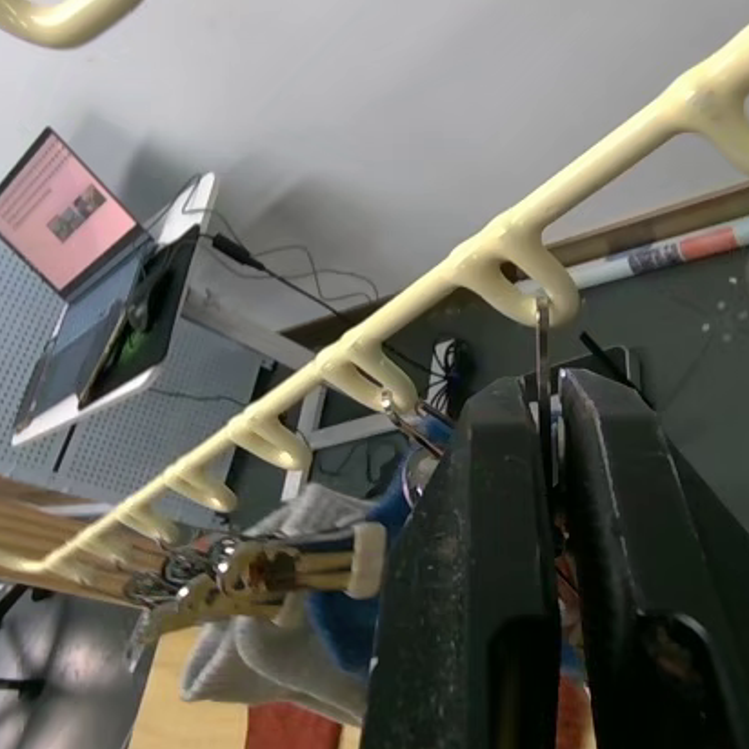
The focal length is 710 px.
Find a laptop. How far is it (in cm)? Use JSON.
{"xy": [82, 268], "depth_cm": 130.2}
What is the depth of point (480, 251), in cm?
11.1
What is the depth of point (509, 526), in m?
0.066
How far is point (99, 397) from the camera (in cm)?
105.5
